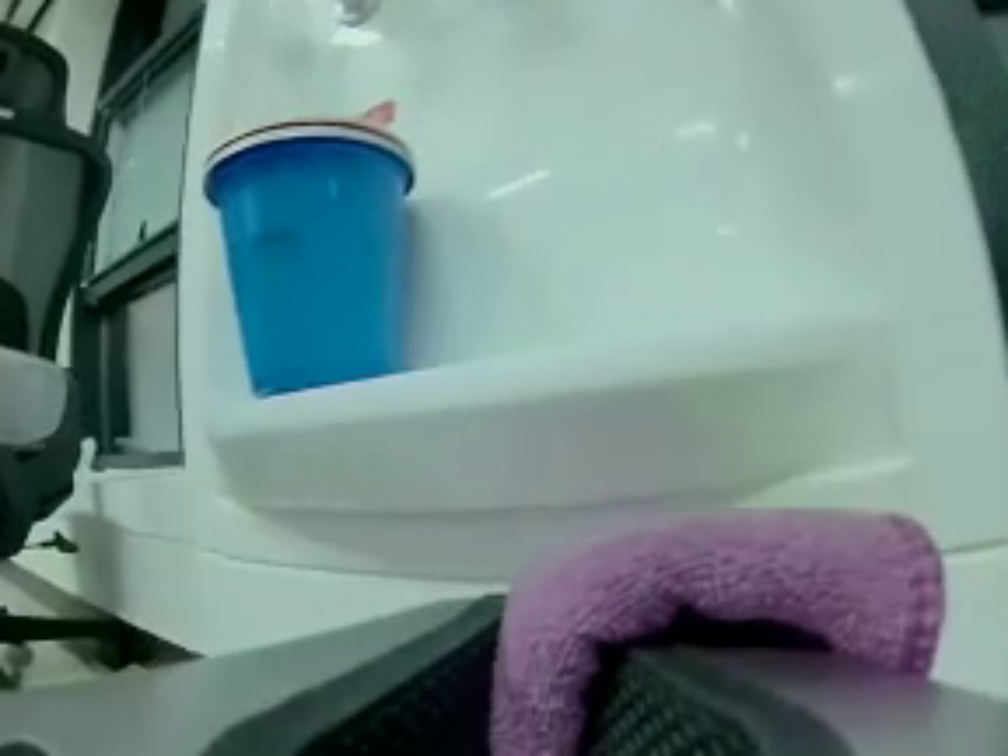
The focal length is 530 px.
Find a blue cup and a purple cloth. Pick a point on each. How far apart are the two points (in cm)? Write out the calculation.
Blue cup: at (313, 197), depth ≈ 14.5 cm
Purple cloth: at (855, 582), depth ≈ 6.3 cm
Difference across the image ≈ 13.3 cm
Depth difference = 14.5 - 6.3 = 8.2 cm
Straight-line distance = √(difference across the image² + depth difference²) = √(13.3² + 8.2²) = 15.6 cm
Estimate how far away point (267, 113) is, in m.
0.239
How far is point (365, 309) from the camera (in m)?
0.157
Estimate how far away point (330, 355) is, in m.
0.151
